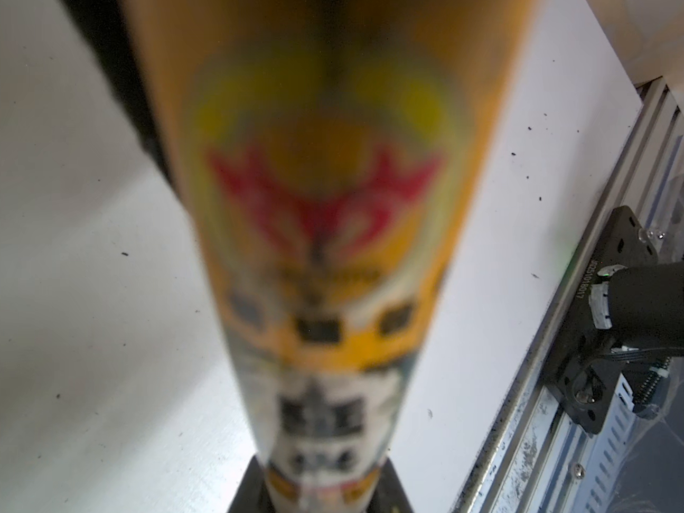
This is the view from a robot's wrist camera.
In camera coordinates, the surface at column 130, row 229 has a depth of 0.159 m.
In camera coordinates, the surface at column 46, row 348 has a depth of 0.138 m.
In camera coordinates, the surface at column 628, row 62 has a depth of 0.466 m.
